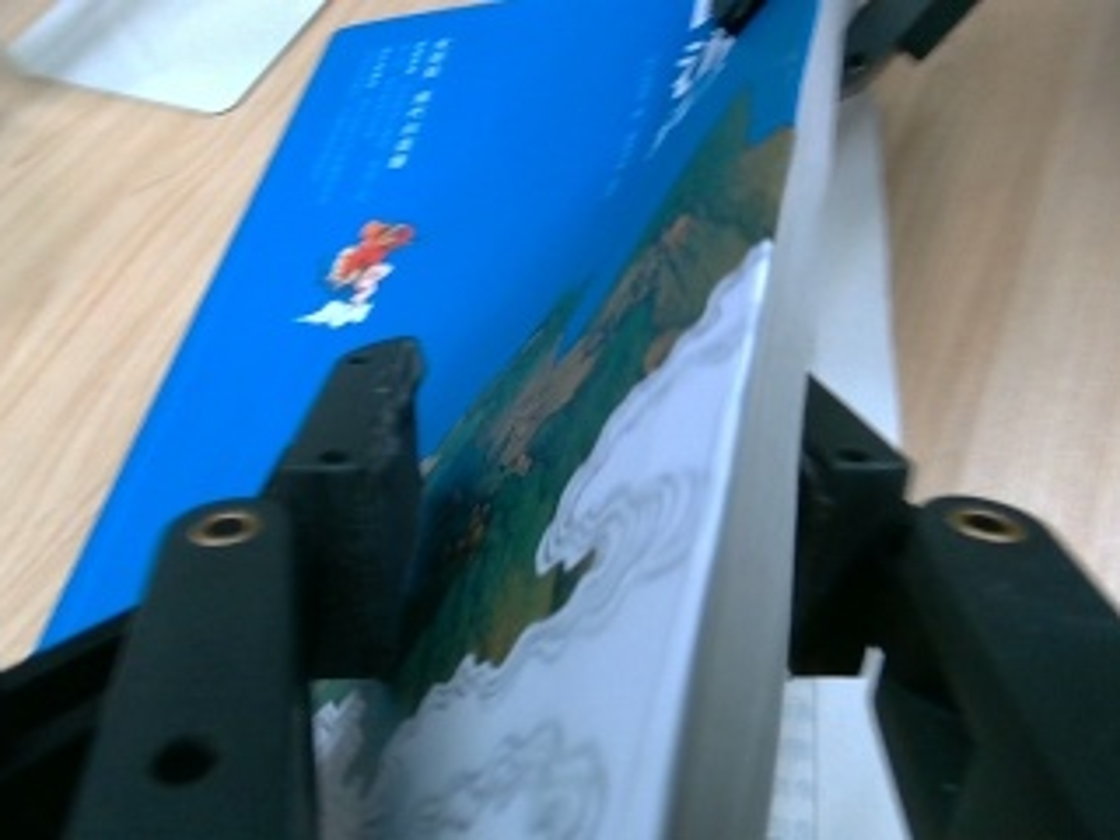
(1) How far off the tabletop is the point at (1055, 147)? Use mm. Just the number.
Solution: 0
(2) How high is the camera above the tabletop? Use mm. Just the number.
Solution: 168
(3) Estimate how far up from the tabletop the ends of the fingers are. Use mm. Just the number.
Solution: 71
